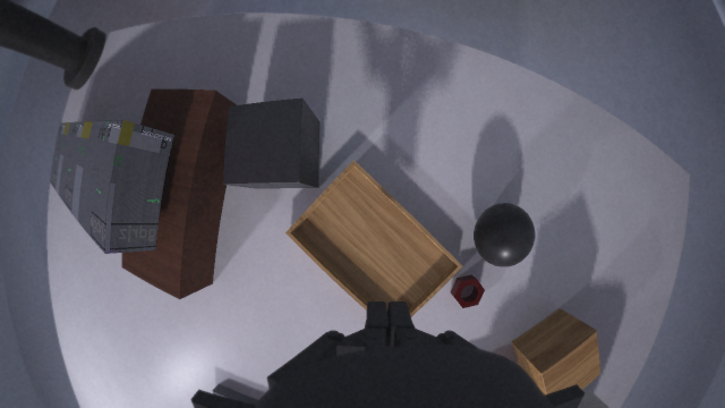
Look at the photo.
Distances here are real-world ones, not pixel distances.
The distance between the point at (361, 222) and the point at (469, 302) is 9.0 centimeters.
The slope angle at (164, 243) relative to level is 0°.
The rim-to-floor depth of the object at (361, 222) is 0.9 centimeters.
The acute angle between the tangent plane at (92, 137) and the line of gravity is 77°.
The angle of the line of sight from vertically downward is 3°.
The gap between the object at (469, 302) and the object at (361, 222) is 0.7 centimeters.
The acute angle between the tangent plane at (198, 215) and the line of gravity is 0°.
